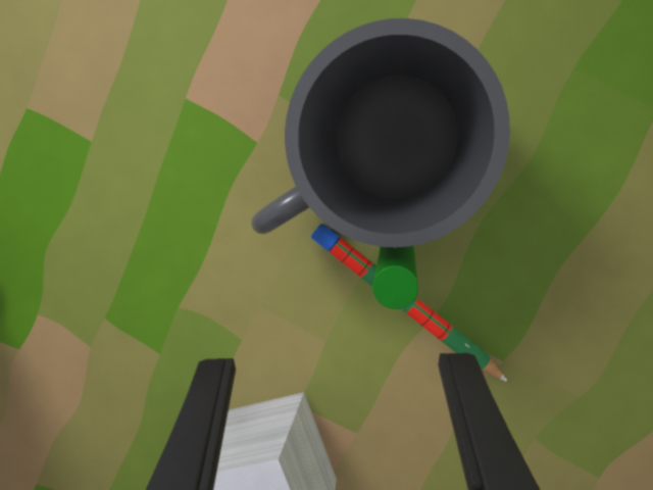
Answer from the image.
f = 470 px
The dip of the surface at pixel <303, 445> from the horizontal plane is 90°.
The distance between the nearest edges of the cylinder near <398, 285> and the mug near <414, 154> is 0.7 centimeters.
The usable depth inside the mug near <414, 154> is 7.3 centimeters.
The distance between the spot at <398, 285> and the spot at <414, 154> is 8.5 centimeters.
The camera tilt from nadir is 16°.
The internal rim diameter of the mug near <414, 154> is 6.5 centimeters.
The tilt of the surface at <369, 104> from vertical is 90°.
